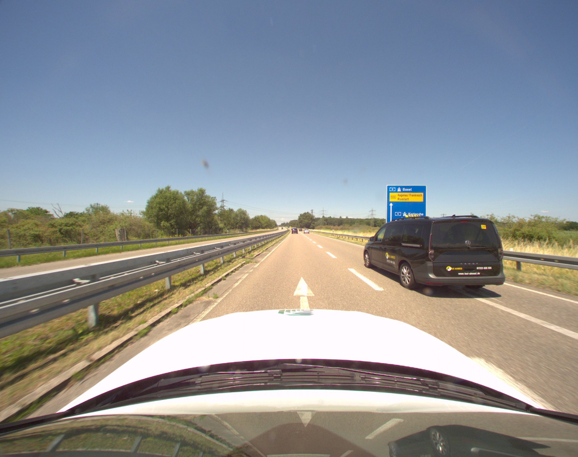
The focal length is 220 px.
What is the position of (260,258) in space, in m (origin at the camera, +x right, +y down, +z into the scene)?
(-1.74, 1.60, 11.41)

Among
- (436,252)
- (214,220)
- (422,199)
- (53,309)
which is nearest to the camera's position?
(53,309)

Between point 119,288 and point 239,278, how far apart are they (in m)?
3.34

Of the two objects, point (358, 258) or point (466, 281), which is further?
point (358, 258)

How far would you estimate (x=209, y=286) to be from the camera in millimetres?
5538

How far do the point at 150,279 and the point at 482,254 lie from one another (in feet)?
20.5

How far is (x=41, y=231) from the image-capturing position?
20645mm

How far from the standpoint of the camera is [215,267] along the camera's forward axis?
8.11 metres

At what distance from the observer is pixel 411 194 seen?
716 inches

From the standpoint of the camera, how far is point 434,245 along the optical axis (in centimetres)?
441

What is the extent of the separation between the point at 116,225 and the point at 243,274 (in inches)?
1320

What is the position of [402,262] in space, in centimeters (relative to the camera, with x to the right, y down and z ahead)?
(280, 90, 552)

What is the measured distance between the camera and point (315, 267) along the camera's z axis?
8.27m

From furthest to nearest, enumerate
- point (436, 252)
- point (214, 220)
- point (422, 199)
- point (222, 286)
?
point (214, 220), point (422, 199), point (222, 286), point (436, 252)

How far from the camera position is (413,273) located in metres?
5.17

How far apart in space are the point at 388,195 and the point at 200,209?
42.2m

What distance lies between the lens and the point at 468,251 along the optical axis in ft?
12.4

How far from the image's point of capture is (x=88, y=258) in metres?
12.2

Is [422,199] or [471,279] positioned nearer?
[471,279]

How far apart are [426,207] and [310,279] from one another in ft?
52.8

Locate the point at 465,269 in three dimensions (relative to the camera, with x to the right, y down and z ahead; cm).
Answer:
(304, 72, 380)

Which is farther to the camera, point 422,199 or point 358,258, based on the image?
point 422,199

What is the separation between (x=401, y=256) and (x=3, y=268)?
51.1 feet
